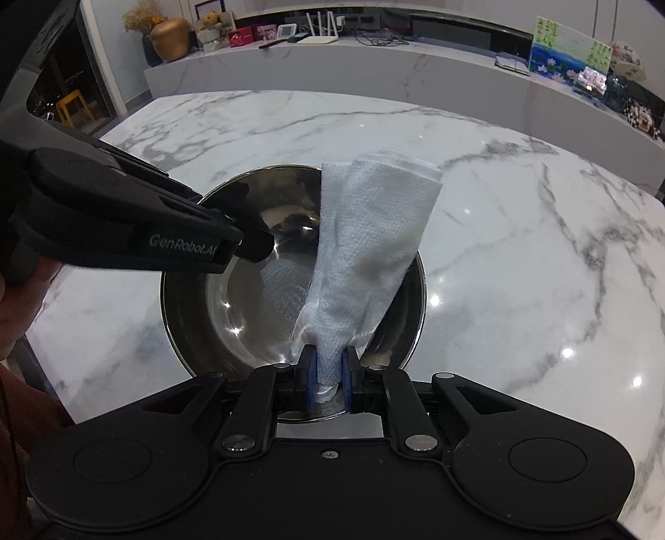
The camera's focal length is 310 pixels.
**Distance of the steel bowl at (291, 287) from the lens?
A) 17.2 centimeters
B) 35.3 centimeters**
A

**is the marble table at (520, 258) behind the folded white paper towel at (366, 249) depth-wise
A) Yes
B) No**
A

**What's the camera's distance to the spot at pixel (197, 471)?
A) 2.4 centimeters
B) 4.5 centimeters**
B

**How far off is the marble table at (520, 258) from the folded white paper towel at (366, 249)?
A) 40.6 centimeters
B) 18.7 centimeters
C) 12.7 centimeters
D) 27.6 centimeters**
B

**What's the z-distance of the spot at pixel (301, 155) from the camera?
A) 7.6 centimeters
B) 35.8 centimeters
C) 21.3 centimeters
D) 12.7 centimeters**
B

**Which of the two, the spot at pixel (405, 300) or the spot at pixel (447, 420), is further from the camera?
A) the spot at pixel (405, 300)
B) the spot at pixel (447, 420)**
A

**Give me the depth of the spot at pixel (237, 334).
A) 4.6 centimeters
B) 16.3 centimeters
C) 30.8 centimeters
D) 8.6 centimeters**
B

**In terms of depth, which comes first from the camera: the spot at pixel (306, 276) or the spot at pixel (461, 234)?
A) the spot at pixel (306, 276)
B) the spot at pixel (461, 234)**
A

